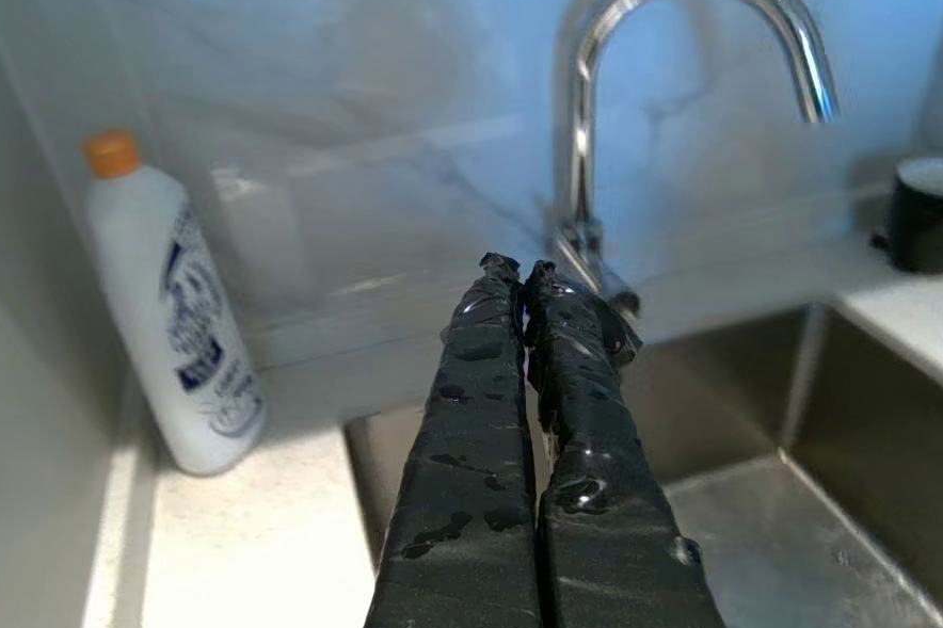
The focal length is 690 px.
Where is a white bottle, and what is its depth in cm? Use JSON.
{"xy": [157, 273], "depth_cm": 48.4}
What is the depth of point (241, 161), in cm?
57.2
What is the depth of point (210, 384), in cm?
53.3
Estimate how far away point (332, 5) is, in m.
0.528
